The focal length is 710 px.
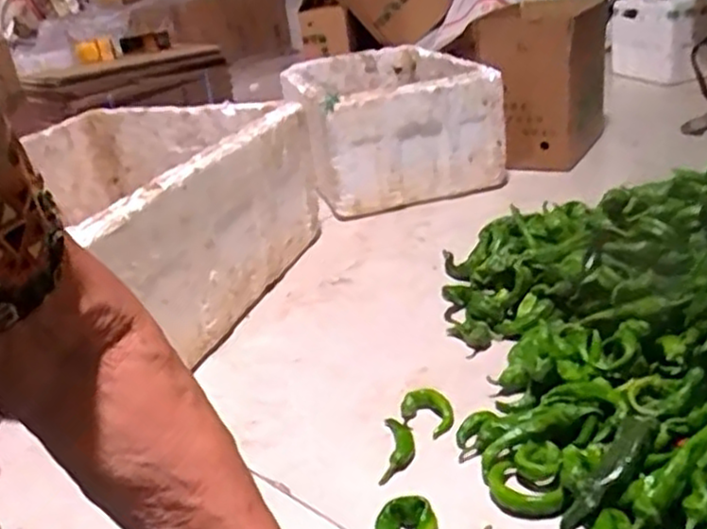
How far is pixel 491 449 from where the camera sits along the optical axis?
27.16 inches

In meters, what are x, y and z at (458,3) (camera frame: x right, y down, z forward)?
(0.372, -0.923, 2.524)

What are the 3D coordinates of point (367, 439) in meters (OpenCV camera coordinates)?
(0.015, 0.186, 0.759)

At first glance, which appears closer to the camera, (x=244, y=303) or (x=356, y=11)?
(x=244, y=303)

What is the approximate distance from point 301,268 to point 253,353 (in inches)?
10.32

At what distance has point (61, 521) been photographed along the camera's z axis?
2.273ft

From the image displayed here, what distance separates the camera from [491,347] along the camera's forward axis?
0.883 meters

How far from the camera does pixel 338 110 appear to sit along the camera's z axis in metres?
1.241

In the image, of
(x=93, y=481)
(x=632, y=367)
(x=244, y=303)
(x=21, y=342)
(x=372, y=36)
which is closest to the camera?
(x=21, y=342)

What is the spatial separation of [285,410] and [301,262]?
405 millimetres

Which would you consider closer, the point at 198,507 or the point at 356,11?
the point at 198,507

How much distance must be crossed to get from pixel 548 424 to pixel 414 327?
31.2 centimetres

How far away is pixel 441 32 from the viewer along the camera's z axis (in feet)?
8.857

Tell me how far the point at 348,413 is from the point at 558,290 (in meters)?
0.286

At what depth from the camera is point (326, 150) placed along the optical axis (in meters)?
1.282

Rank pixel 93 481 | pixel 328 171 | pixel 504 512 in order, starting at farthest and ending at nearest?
pixel 328 171
pixel 504 512
pixel 93 481

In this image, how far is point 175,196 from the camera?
848 millimetres

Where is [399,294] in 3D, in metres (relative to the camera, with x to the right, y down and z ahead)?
(0.066, 0.043, 1.034)

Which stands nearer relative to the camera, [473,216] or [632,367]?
[632,367]

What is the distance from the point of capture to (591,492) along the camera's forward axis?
0.569 meters

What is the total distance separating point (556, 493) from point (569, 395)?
0.111 m

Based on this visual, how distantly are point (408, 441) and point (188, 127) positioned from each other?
74.3 cm

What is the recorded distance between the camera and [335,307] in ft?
3.423
